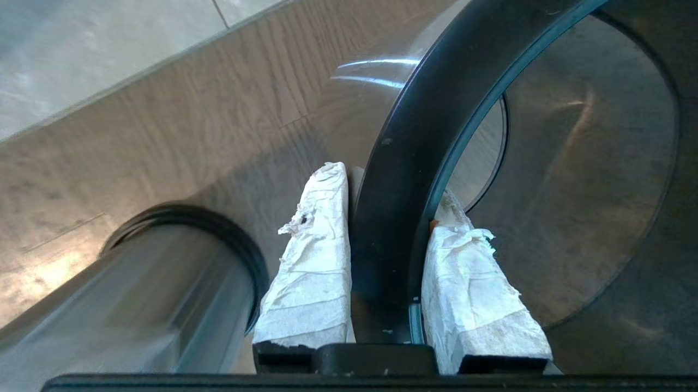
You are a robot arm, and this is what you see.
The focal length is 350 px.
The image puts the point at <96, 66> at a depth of 17.4 inches.
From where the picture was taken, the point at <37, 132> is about 17.6 inches away.
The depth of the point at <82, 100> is 17.6 inches.
